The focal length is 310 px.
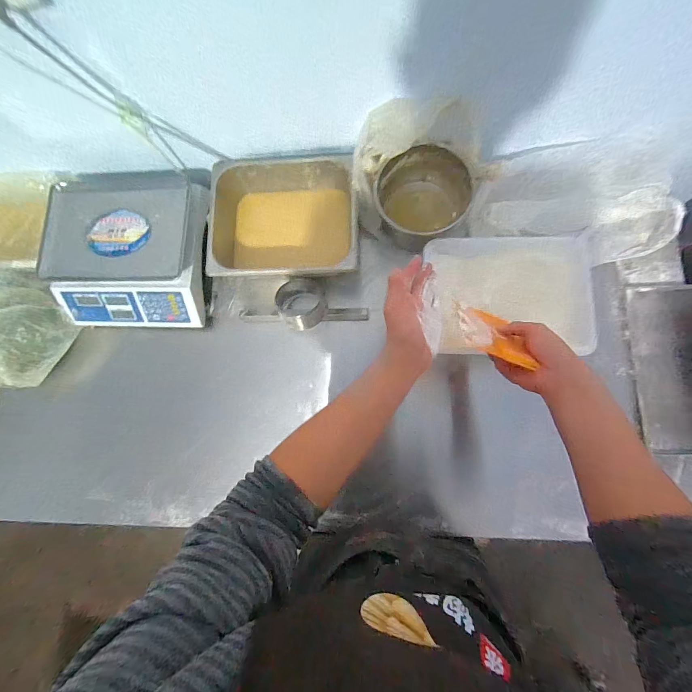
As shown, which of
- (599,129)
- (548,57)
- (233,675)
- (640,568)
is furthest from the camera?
(599,129)

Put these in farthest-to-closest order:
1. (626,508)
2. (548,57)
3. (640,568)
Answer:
1. (548,57)
2. (626,508)
3. (640,568)

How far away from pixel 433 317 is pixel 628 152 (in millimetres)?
614

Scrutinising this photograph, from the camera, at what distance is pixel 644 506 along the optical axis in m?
0.313

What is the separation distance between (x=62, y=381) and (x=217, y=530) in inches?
31.11

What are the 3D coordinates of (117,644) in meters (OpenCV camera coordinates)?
(-0.162, 0.212, 0.219)

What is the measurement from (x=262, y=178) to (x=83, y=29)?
0.334 metres

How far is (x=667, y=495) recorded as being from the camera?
0.308m

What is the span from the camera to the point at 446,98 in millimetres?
590

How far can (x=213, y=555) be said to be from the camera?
273 millimetres

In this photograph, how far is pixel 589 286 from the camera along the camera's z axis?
59.7cm

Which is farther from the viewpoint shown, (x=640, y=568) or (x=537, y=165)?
(x=537, y=165)

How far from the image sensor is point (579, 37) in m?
0.548

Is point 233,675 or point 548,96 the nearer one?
point 233,675

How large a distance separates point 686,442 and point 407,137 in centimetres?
84.2

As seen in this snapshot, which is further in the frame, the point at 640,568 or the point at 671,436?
the point at 671,436

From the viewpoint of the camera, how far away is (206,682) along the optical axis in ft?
0.633

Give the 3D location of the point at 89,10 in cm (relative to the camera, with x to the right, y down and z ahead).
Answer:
(-37.9, -49.4, 45.5)

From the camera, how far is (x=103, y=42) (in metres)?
0.487

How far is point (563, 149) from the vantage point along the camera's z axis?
661mm

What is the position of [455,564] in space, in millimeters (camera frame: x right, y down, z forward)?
(163, 325, 459)

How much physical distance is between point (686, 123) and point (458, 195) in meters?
0.430

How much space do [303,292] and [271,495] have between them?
18.81 inches
